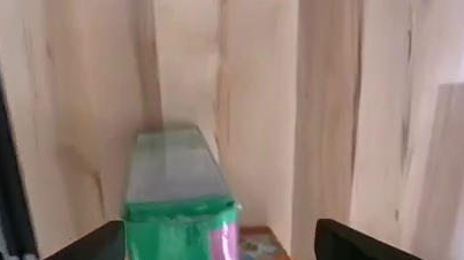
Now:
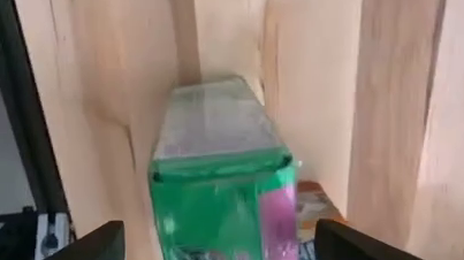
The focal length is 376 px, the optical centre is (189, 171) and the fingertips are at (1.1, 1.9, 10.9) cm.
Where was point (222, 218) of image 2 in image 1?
[181, 252]
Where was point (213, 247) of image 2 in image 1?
out of view
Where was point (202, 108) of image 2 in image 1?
[163, 157]
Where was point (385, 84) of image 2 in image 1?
[318, 143]
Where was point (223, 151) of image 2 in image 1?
[182, 195]
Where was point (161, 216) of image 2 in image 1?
[131, 251]
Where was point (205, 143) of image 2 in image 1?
[166, 188]
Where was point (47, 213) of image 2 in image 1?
[17, 255]
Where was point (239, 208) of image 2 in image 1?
[194, 244]
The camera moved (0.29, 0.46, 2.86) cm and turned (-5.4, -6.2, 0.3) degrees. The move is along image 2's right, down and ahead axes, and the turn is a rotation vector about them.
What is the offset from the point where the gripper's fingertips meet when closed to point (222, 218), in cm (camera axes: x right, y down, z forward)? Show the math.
In image 1: (181, 252)
Lens distortion: small
With the camera's turn undone = (181, 252) rotated by (5.4, 6.2, -0.3) degrees = (222, 216)
Shift in y = 216 - 218 = -2 px, too small to triangulate
Depth by eye ≈ 11.0 cm
Right of the camera = (x - centre x) × depth / focal length = (222 - 189) × 11.0 / 376 = 1.0 cm
Down from the camera = (y - centre y) × depth / focal length = (218 - 171) × 11.0 / 376 = 1.4 cm
Offset = (right, down, depth) - fingertips = (1.0, 1.4, 11.0) - (1.1, 1.9, 10.9) = (-0.1, -0.5, 0.1) cm
Between the fingers? yes
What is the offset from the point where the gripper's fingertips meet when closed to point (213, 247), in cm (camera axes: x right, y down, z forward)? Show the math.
In image 1: out of view, so can't triangulate
Depth by eye ≈ 11.3 cm
Right of the camera = (x - centre x) × depth / focal length = (213 - 189) × 11.3 / 376 = 0.7 cm
Down from the camera = (y - centre y) × depth / focal length = (247 - 171) × 11.3 / 376 = 2.3 cm
Offset = (right, down, depth) - fingertips = (0.7, 2.3, 11.3) - (1.1, 1.9, 10.9) = (-0.4, 0.4, 0.4) cm
Between the fingers? yes
